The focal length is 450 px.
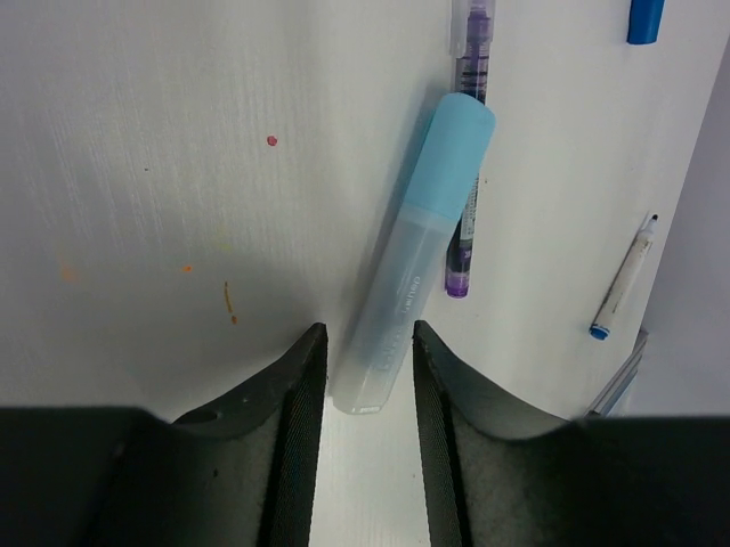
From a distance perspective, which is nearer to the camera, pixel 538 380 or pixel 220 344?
pixel 220 344

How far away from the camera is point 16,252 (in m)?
0.084

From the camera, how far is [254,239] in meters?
0.122

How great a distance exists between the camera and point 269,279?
0.130 m

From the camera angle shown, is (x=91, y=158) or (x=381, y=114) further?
(x=381, y=114)

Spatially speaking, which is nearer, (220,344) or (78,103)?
(78,103)

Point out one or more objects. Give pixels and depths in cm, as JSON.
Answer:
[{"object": "pale sky-blue pen cap", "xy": [451, 155], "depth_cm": 14.9}, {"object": "dark blue cap", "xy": [647, 18], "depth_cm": 25.4}, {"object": "slim dark pen", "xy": [460, 255], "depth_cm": 18.9}]

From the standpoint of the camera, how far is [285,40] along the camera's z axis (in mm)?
110

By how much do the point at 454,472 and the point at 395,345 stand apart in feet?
0.311

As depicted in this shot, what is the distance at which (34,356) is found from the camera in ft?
0.301

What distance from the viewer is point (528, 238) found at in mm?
252

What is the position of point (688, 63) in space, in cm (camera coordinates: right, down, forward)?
(27.3, -18.3, 38.0)

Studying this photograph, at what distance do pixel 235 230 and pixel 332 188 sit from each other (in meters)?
0.034

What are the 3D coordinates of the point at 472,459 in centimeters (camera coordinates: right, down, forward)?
(1.4, 2.5, 6.0)

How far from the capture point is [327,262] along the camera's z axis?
14.4 cm

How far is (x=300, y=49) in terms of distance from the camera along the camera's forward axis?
0.372 feet

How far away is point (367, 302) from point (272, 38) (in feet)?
0.297

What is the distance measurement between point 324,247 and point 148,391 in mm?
63
